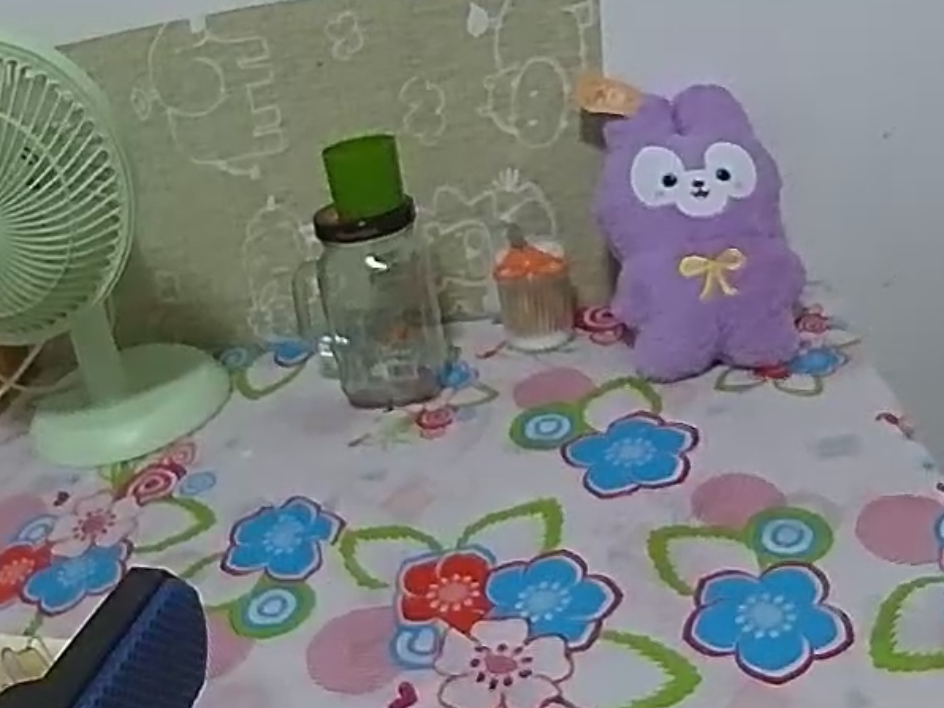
**Given that the purple plush bunny at (688, 198) won't move, must the green lid at (361, 170) go left or right to reach it?**
right

**Is the measured width of the purple plush bunny at (688, 198) below 0.3m?**
yes

